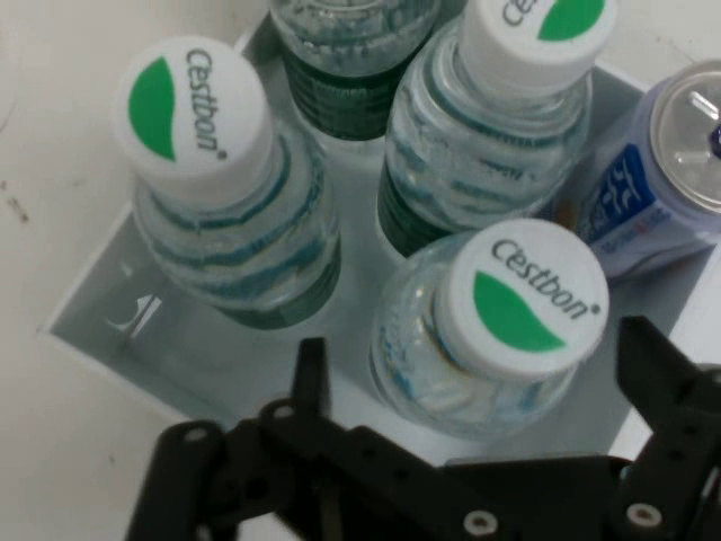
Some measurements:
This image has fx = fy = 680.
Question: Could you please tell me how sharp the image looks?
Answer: The image is a little soft and grainy, though the larger lettering on the caps is still readable.

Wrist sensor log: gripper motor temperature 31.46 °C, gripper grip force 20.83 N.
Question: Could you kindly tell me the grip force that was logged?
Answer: 20.83 N

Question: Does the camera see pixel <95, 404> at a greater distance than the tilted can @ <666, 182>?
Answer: yes

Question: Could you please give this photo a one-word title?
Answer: Drinks

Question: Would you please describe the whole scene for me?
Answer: A light grey bin on a pale surface holds several clear plastic bottles, along with a drinks can on the right. Three of the bottles show white caps marked with a green leaf shape and the word Cestbon, or part of it. The black jaws of a gripper reach in from the bottom of the view.

